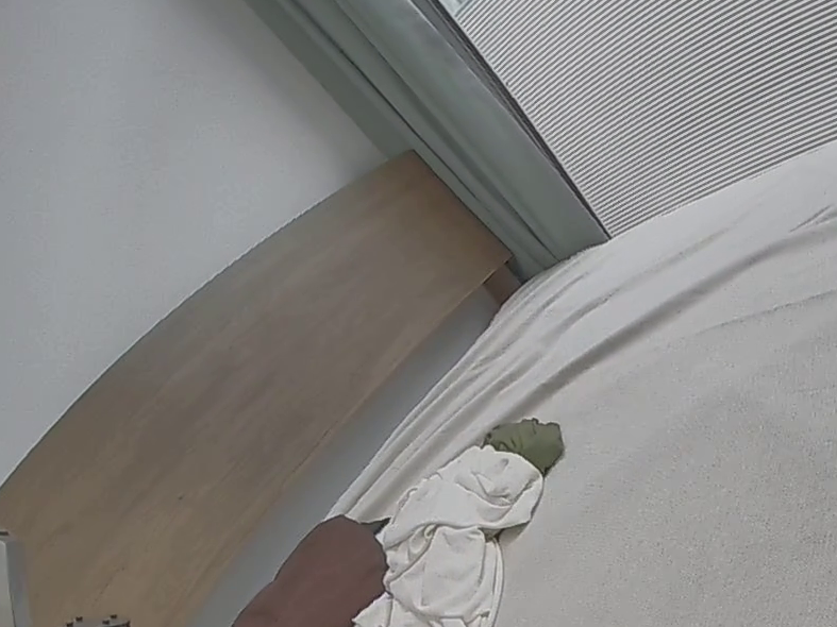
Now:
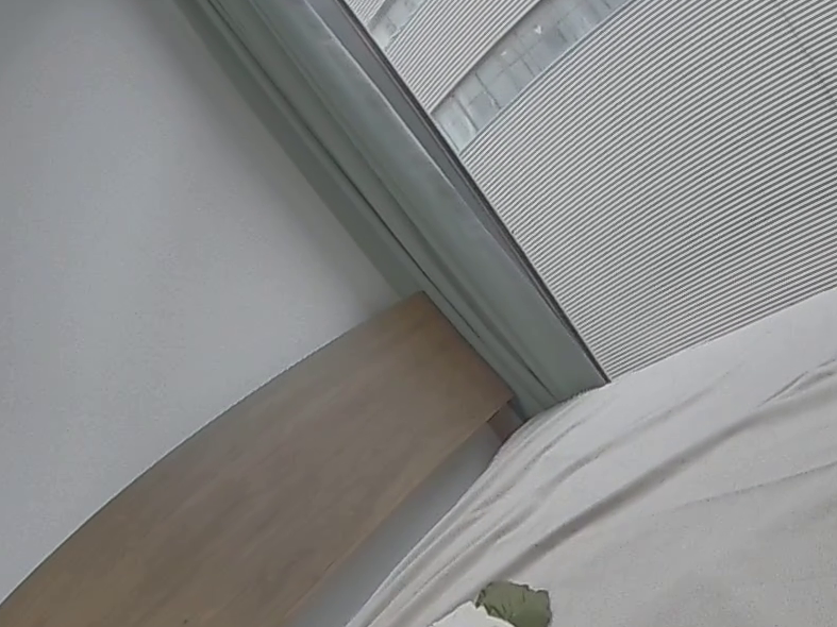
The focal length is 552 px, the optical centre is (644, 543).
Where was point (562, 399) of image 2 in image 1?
[563, 257]
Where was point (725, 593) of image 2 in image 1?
[756, 404]
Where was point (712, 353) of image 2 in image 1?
[725, 200]
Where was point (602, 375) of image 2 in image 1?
[605, 232]
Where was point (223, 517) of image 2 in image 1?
[214, 388]
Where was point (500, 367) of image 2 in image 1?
[497, 226]
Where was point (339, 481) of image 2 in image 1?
[333, 346]
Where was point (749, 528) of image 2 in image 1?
[778, 344]
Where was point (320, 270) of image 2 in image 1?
[304, 133]
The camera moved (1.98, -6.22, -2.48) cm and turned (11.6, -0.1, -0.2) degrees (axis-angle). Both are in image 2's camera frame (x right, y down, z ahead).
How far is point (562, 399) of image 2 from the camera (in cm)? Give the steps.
Match in image 1: (563, 257)
Lens distortion: too large to triangulate
Depth ≈ 143.9 cm
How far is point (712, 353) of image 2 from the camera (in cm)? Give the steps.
Match in image 1: (725, 200)
Lens distortion: too large to triangulate
Depth ≈ 105.1 cm
